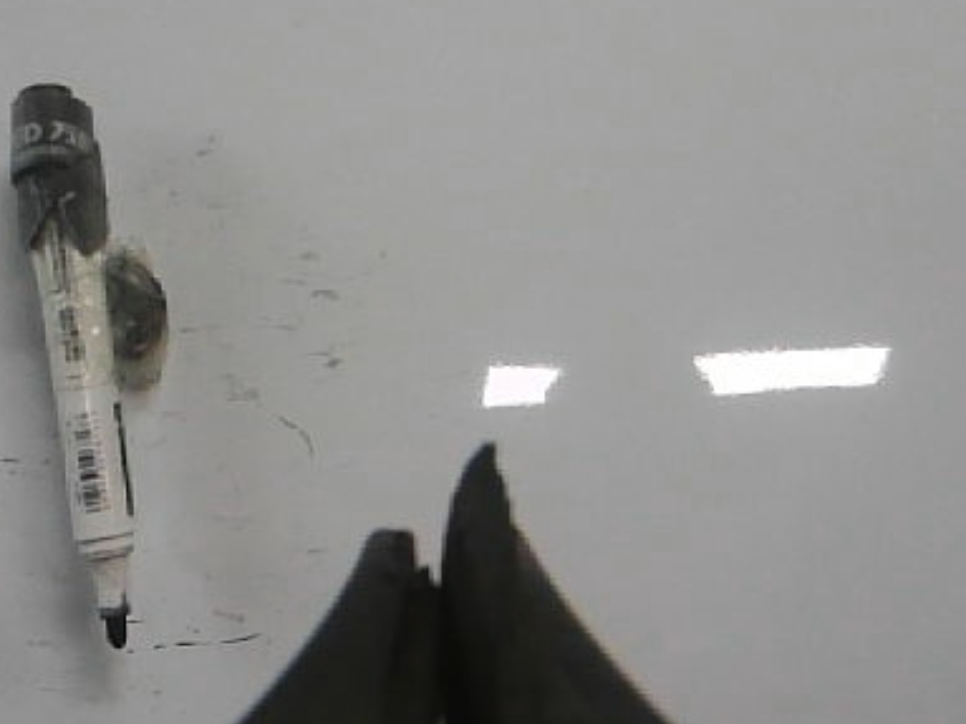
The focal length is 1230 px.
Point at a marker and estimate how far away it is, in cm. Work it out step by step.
Location: (59, 182)
Opposite edges: (43, 84), (125, 622)
Apparent size = √((125 - 43)² + (622 - 84)²) = 544 px
True size ≈ 13.3 cm
Depth = focal length · true size / apparent size = 1230 · 13.3 / 544 = 30.1 cm
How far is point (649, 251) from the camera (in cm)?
33.4
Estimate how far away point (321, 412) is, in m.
0.327
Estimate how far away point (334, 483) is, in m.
0.325
